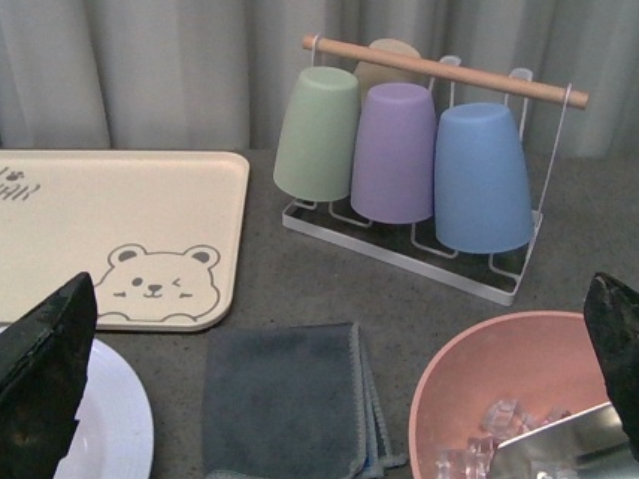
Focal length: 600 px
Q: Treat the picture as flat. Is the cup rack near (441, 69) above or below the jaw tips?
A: Above.
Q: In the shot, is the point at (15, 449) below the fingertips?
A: Yes.
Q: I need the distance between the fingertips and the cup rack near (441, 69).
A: 445 millimetres.
